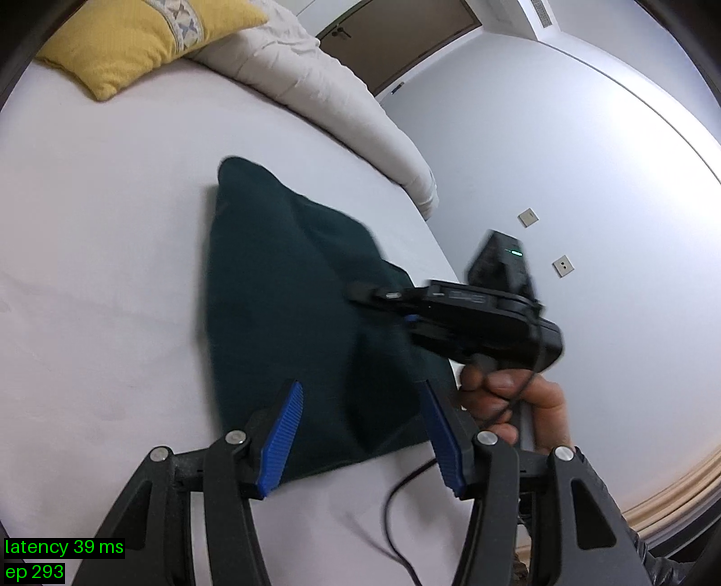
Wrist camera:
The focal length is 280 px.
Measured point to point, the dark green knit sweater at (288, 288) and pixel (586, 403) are 141 cm apart.
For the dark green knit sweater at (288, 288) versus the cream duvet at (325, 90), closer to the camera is the dark green knit sweater.
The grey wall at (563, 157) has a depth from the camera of 108 cm.
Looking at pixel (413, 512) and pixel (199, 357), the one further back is pixel (413, 512).
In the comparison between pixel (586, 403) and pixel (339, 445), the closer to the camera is pixel (339, 445).
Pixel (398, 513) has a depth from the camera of 21 cm.
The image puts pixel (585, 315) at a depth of 99 cm.
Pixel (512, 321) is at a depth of 20 cm.
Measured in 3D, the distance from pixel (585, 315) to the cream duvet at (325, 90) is 137 cm.
